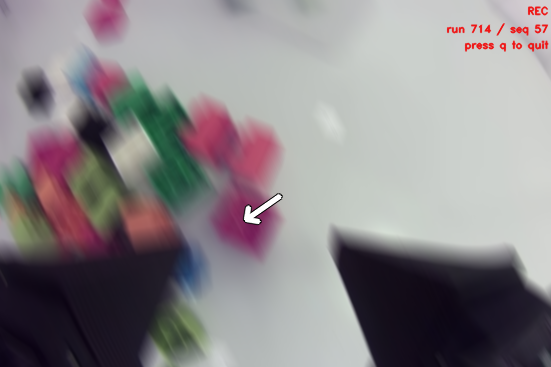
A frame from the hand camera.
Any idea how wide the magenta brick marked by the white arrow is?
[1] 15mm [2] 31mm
[2]
